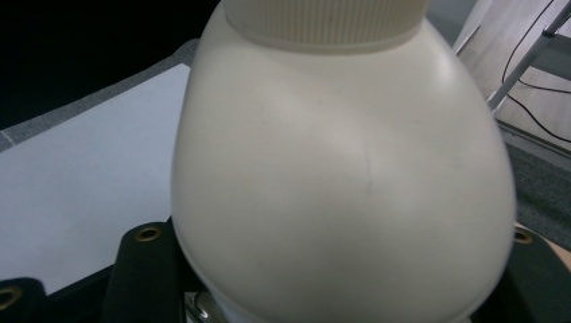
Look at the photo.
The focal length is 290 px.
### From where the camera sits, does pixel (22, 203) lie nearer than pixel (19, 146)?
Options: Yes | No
Yes

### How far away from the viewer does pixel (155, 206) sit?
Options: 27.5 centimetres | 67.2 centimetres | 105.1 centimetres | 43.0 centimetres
27.5 centimetres

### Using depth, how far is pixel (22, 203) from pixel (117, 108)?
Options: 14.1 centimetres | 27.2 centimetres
14.1 centimetres

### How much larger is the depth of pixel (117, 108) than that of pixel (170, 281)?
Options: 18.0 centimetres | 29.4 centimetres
29.4 centimetres

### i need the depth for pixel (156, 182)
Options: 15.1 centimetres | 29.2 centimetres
29.2 centimetres

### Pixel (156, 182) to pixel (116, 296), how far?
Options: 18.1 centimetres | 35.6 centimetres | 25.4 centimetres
25.4 centimetres

